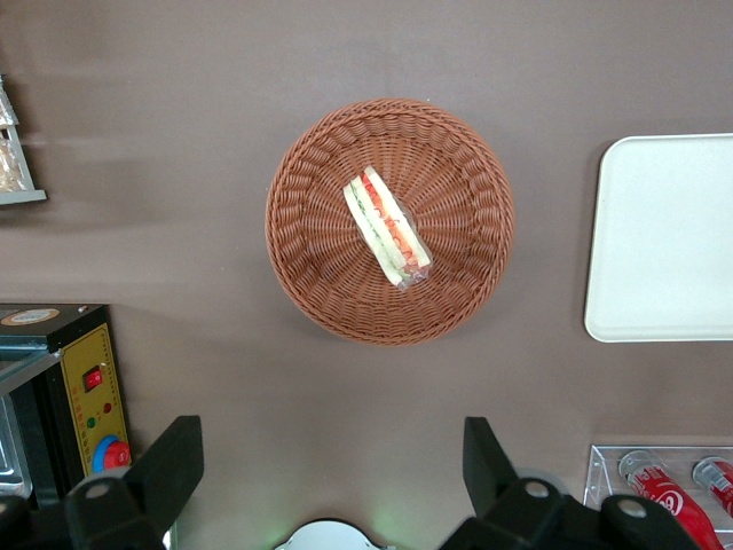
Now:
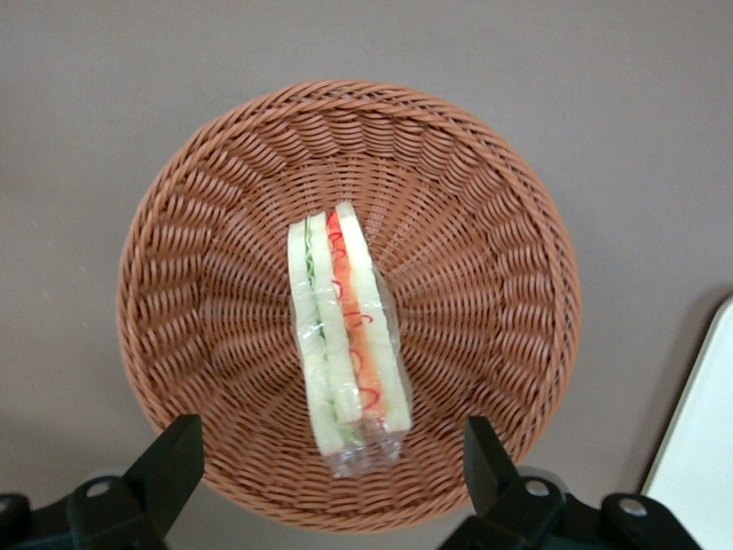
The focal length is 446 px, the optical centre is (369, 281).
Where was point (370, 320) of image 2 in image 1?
[398, 221]
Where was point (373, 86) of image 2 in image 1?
[365, 103]
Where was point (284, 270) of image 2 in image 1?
[347, 213]
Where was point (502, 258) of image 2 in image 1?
[463, 169]
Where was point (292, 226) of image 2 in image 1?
[344, 188]
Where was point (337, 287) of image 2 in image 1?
[377, 211]
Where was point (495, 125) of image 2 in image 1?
[438, 94]
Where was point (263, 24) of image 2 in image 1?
[293, 81]
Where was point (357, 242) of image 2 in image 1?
[381, 186]
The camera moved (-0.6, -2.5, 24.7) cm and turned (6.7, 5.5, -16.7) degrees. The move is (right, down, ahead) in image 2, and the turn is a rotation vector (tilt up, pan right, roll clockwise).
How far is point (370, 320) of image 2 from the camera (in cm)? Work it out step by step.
In image 1: (398, 221)
Lens distortion: small
Corrected for the turn = (398, 221) rotated by (-6.7, -5.5, 16.7) degrees = (364, 277)
Disparity in y = 277 - 320 = -43 px
Pixels from centre = 277 - 281 = -4 px
Depth = (focal length · move down - pixels from centre · move ahead) / disparity = (446 · (-2.5) - (-4) · 24.7) / (-43) = (-1115 - (-98.8)) / (-43) = -1016.2 / (-43) = 23.6 cm
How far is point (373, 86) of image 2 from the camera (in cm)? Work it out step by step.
In image 1: (365, 103)
Lens distortion: small
Corrected for the turn = (365, 103) rotated by (-6.7, -5.5, 16.7) degrees = (366, 160)
Disparity in y = 160 - 86 = 74 px
Pixels from centre = 160 - 281 = -121 px
Depth = (focal length · move down - pixels from centre · move ahead) / disparity = (446 · (-2.5) - (-121) · 24.7) / 74 = (-1115 - (-2988.7)) / 74 = 1873.7 / 74 = 25.3 cm
